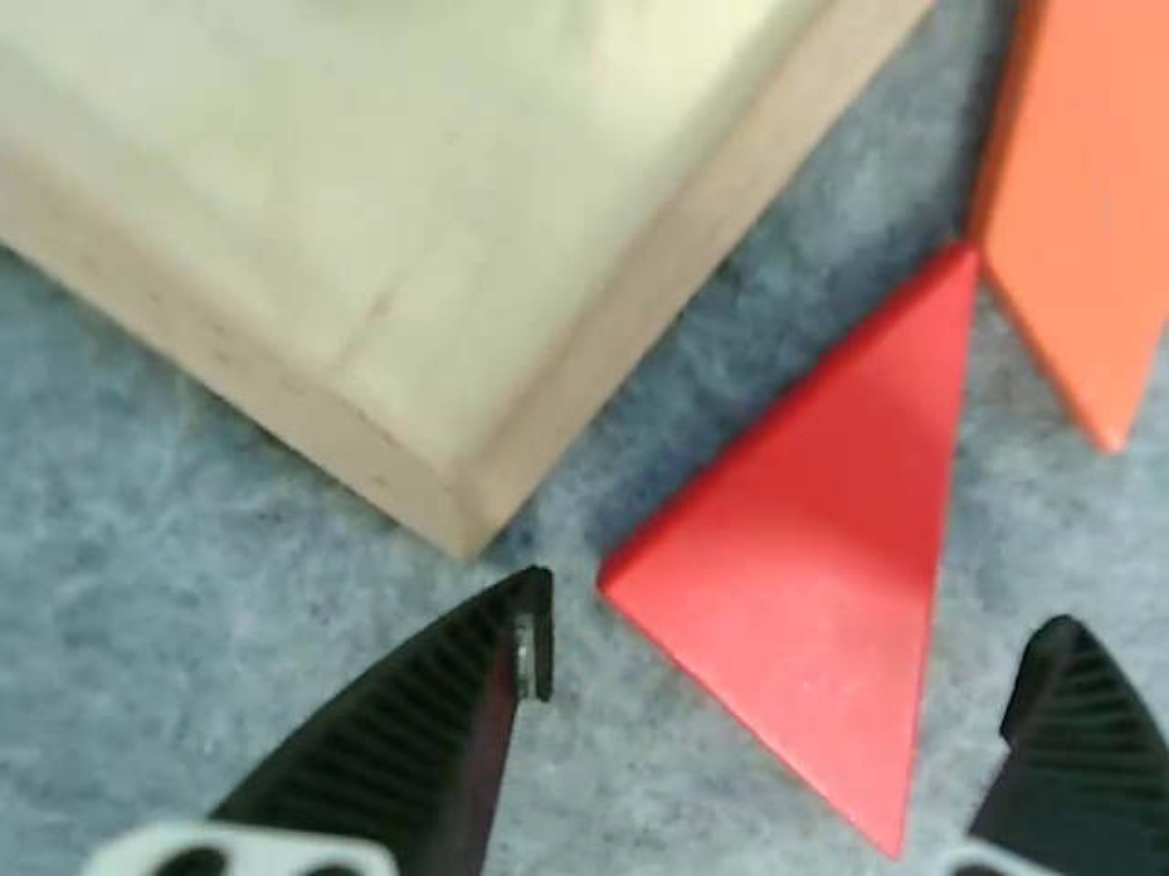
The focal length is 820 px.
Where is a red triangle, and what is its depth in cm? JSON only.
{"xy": [780, 575], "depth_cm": 11.6}
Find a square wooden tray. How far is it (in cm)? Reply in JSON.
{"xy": [411, 227], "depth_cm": 11.1}
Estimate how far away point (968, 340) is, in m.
0.12
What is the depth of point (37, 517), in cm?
12.5
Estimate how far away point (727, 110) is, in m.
0.11
